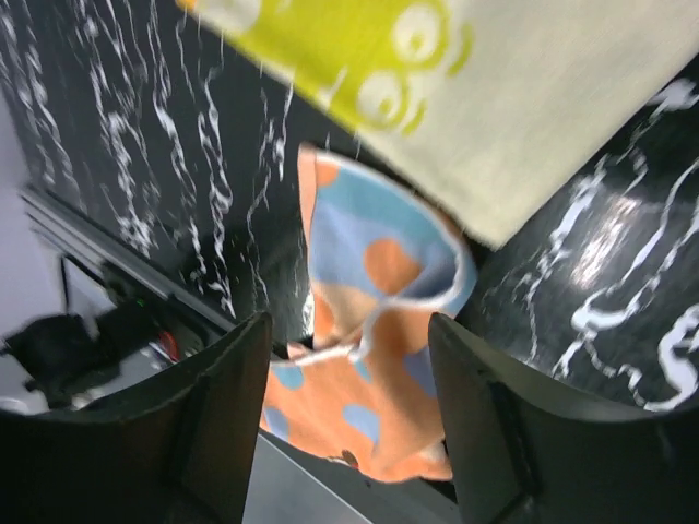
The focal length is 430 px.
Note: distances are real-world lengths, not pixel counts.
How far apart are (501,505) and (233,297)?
0.37 m

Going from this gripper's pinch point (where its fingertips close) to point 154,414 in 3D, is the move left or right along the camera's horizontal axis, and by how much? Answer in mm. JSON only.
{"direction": "left", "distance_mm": 29}

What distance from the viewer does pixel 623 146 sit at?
183 mm

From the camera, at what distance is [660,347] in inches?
8.27

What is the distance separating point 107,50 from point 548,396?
42.7 cm

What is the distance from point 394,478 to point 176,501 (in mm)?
285

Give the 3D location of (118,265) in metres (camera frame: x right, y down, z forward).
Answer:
(-0.297, -0.001, 0.535)

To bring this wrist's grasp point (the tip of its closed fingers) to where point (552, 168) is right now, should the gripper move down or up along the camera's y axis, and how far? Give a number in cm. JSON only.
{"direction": "up", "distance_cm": 6.3}

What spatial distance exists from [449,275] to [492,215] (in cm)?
4.4

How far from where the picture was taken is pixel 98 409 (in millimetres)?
69

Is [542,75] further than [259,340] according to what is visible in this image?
Yes

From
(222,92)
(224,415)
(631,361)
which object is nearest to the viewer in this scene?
(224,415)

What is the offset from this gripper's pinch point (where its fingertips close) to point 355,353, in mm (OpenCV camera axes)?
(3, 31, 100)

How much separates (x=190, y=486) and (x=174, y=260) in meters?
0.41

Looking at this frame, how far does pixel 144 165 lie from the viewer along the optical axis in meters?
0.40

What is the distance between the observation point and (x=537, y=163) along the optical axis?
0.19 meters

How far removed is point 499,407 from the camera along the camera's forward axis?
0.262 ft

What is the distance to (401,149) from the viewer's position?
226 mm

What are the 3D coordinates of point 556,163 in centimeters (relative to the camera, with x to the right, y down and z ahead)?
(8.9, -4.6, 18.7)

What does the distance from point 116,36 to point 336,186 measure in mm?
237

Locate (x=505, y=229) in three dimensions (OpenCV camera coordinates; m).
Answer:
(0.076, -0.018, 0.214)

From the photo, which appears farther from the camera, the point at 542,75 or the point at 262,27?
the point at 262,27

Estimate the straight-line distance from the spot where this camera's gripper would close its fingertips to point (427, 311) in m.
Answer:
0.09

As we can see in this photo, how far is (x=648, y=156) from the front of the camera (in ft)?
0.59

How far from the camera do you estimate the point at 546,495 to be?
0.208 feet

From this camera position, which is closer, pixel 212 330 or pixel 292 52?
pixel 292 52

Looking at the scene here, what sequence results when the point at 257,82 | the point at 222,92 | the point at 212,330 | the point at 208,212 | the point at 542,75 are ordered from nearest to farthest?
the point at 542,75, the point at 257,82, the point at 222,92, the point at 208,212, the point at 212,330
